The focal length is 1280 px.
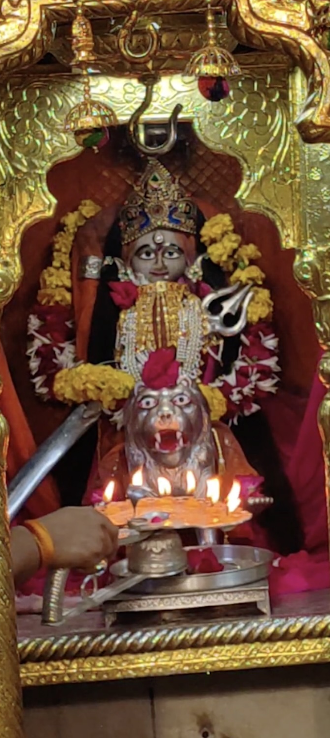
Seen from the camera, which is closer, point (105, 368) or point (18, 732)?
point (18, 732)

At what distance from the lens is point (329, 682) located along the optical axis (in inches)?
106

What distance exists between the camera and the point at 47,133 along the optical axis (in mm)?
2535

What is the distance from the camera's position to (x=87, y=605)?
2.50 meters

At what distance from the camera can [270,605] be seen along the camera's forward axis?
2.64 meters

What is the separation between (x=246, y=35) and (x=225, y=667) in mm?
1225

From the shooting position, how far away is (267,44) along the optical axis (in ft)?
6.94

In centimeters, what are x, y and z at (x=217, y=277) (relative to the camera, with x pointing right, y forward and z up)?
(12, 292, 21)

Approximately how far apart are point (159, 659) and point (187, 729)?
24 centimetres

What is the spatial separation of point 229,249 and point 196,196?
15 centimetres

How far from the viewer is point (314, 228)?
226 cm

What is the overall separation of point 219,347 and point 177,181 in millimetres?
384

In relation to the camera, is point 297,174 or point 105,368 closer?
point 297,174

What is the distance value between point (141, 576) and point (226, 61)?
105cm

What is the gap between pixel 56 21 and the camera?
2.14 m

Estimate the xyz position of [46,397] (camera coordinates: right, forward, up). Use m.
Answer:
(-0.27, 2.90, -0.06)

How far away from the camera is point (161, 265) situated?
9.47ft

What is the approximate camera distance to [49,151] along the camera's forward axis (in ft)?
8.27

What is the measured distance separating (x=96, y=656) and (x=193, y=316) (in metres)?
0.79

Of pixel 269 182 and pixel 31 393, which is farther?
pixel 31 393

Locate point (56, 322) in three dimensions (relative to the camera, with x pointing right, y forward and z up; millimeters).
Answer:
(-244, 2884, 105)
